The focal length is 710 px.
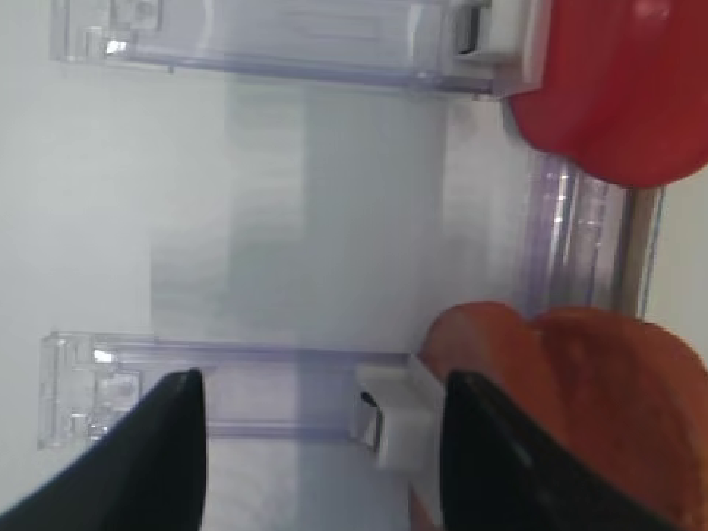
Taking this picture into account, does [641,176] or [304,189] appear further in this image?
[304,189]

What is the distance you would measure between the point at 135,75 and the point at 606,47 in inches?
5.60

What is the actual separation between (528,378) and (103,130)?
15.2 cm

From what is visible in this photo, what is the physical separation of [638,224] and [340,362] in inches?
4.85

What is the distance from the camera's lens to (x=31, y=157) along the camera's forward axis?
227 millimetres

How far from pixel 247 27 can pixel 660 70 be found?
125 mm

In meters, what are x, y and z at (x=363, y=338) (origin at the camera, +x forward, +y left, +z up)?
(0.258, -0.003, -0.026)

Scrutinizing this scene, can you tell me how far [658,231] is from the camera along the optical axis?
27.8cm

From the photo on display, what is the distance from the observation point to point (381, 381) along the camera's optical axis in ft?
0.818

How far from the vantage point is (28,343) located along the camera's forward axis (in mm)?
237

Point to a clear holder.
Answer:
[223, 383]

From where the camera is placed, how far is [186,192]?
23.8 centimetres

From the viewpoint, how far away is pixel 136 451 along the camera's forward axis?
89mm

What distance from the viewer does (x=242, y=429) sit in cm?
25.6

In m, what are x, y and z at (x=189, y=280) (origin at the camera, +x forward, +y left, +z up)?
(0.243, 0.056, -0.005)

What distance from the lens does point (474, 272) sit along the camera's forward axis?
26.4 centimetres

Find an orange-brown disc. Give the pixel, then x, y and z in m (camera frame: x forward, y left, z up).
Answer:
(597, 414), at (0.214, -0.070, -0.043)

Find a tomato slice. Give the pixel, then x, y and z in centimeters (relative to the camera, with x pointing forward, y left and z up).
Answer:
(639, 46), at (18.6, -7.3, 5.6)

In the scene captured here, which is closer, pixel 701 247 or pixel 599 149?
pixel 599 149

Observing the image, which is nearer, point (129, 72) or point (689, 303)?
point (129, 72)
